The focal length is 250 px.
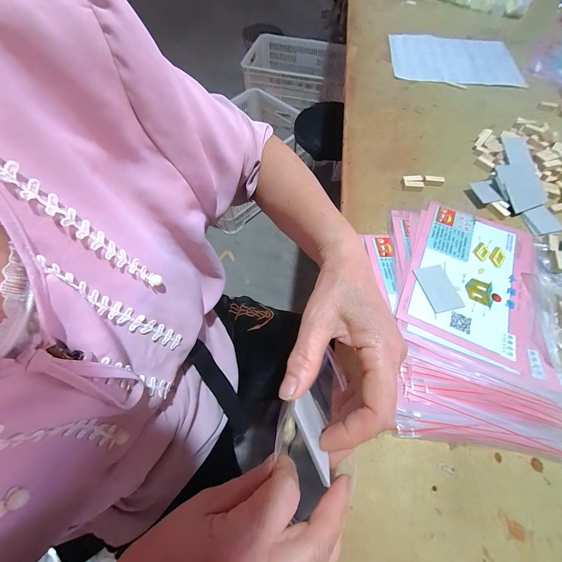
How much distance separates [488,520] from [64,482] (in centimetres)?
34.9

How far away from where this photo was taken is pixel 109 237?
0.611ft

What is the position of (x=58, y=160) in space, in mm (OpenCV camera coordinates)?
(-139, -75, 155)

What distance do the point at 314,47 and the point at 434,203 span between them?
188.5 centimetres

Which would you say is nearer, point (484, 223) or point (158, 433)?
point (158, 433)

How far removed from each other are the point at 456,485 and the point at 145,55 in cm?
43.2

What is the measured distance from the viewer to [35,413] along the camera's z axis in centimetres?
14.6

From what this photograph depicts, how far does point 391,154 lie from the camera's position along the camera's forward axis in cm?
43.4

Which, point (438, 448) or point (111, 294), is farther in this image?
point (438, 448)

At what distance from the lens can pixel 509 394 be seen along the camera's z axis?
0.250 m

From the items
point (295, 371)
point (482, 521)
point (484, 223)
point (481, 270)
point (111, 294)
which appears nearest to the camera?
point (295, 371)

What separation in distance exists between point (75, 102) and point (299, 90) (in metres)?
1.716

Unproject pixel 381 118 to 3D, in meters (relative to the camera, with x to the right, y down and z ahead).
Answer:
(0.201, -0.324, 0.492)

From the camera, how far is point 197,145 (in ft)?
0.710

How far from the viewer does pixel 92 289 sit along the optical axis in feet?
0.593

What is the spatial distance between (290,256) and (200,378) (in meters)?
0.974

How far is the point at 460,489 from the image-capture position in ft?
0.745

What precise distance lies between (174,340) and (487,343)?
342 mm

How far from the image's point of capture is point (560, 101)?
50.5 centimetres

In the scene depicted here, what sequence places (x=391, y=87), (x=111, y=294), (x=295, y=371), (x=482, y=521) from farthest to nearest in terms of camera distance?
(x=391, y=87)
(x=482, y=521)
(x=111, y=294)
(x=295, y=371)

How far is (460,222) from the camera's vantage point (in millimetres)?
364

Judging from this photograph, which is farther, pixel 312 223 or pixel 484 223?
pixel 484 223

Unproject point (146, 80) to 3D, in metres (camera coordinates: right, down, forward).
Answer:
(-0.095, -0.142, 0.175)
